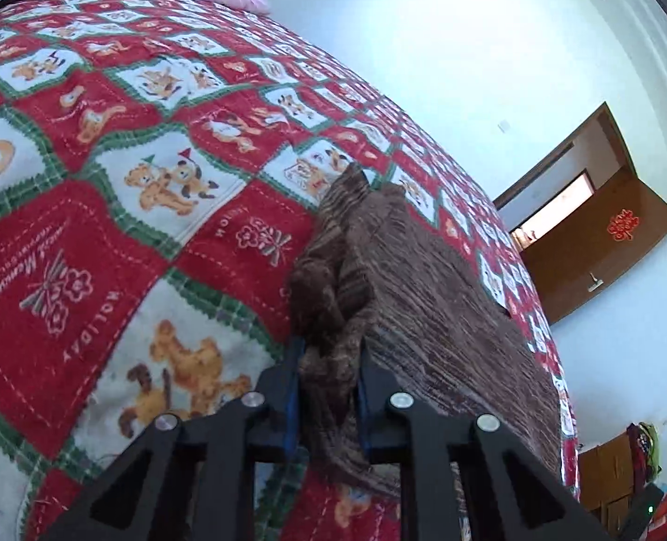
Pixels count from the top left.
Tell me the distance from the camera to the point at (376, 169). (in inches) 13.1 inches.
What is the distance between the camera and the point at (226, 78)? (in inches) 10.3 inches.
How far from the camera would you say the point at (463, 56) is? (in inches) 57.8 inches.
How do the point at (152, 359) and the point at (556, 227) compare, which is closer to the camera? The point at (152, 359).
How far off is the point at (433, 59) from whoever took this picture? (in inches) 60.5 inches.
Is the point at (164, 157) in excess of 3 inches from the lens? (Y/N) Y.
